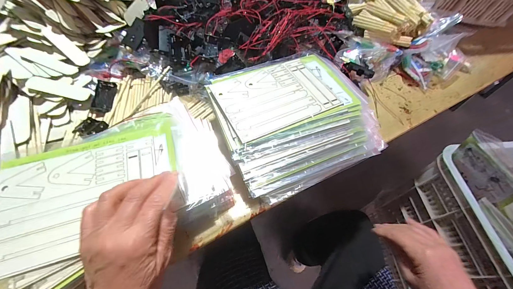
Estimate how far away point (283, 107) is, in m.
0.369
